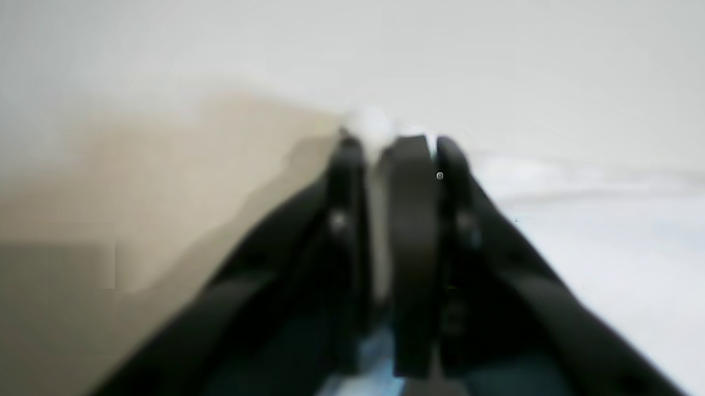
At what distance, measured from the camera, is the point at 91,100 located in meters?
0.118

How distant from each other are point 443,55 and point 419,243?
4.4 centimetres

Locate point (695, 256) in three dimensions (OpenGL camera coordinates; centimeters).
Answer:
(7.2, -1.2, -11.4)

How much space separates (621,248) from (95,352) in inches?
4.28

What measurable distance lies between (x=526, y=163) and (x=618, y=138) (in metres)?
0.021

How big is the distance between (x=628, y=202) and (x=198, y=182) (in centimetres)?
8.8

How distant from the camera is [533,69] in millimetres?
117

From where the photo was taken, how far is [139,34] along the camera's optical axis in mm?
118

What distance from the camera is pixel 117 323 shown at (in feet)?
0.379

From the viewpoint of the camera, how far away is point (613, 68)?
0.381 feet

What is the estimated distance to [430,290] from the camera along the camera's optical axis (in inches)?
3.74

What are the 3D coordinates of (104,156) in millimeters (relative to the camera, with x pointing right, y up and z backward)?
(-49, 8, -117)

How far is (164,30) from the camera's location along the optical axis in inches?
4.65

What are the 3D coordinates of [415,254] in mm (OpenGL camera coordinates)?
(11, -10, -94)

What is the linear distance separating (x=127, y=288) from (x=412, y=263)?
0.193ft

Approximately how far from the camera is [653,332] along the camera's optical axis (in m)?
0.114

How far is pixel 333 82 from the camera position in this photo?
0.117m

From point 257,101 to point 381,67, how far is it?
0.086ft
